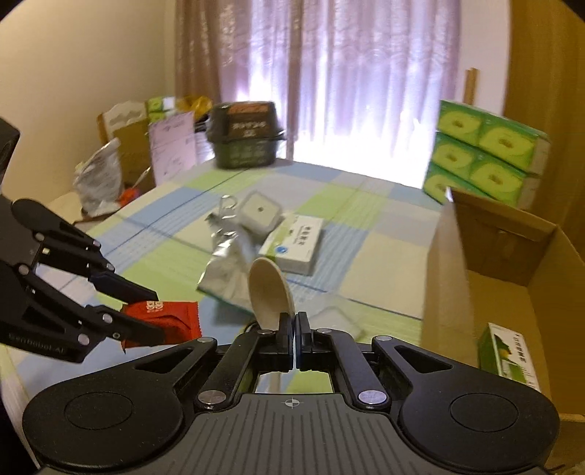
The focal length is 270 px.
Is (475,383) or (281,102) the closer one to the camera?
(475,383)

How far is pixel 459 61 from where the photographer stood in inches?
35.62

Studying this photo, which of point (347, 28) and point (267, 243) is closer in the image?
point (267, 243)

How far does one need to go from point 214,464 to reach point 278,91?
1623 millimetres

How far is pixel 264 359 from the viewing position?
0.091 m

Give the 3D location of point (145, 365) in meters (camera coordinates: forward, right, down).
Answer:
(0.067, -0.042, 0.033)

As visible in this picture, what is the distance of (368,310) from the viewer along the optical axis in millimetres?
319

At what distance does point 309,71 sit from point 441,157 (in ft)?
3.542

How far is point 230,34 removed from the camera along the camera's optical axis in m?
1.258

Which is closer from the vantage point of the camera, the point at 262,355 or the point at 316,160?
the point at 262,355

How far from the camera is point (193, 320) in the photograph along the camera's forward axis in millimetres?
188

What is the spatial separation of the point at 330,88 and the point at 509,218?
4.259ft

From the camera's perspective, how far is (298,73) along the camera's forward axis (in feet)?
4.150

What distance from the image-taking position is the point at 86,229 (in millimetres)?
732

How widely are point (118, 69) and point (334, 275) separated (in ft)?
6.179

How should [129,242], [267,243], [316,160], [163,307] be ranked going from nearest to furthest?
[163,307] → [267,243] → [129,242] → [316,160]

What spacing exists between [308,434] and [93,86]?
1.930 metres

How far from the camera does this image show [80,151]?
1.228 meters

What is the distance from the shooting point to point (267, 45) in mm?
1219

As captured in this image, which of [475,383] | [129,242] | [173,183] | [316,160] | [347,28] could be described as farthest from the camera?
[316,160]

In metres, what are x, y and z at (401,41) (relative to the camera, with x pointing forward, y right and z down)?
(0.991, 0.560, -1.074)

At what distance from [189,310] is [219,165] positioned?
57.0cm

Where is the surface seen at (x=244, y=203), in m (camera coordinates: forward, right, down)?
(0.411, -0.071, -0.076)
